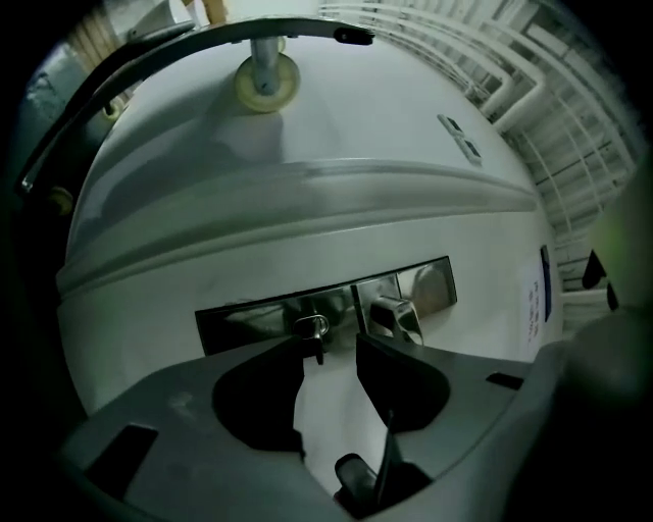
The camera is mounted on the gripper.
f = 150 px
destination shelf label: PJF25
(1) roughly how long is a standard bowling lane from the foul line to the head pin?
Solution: it's 60 feet, or about 18.3 metres.
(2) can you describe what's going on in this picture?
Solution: a gripper with dark jaw pads is pointed at a large white surface with a shiny metal plate set into it. the plate has a small ringed piece that looks like a key on the left and a metal catch or handle on the right. there are pale racks or bars in the background at the upper right, and the corners of the view are dark.
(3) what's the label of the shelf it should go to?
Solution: it should go to the shelf labelled PJF25.
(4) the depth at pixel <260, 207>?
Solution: about 174 mm
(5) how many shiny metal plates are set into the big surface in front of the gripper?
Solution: there's one shiny metal plate.
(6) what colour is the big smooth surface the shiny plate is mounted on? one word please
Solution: white
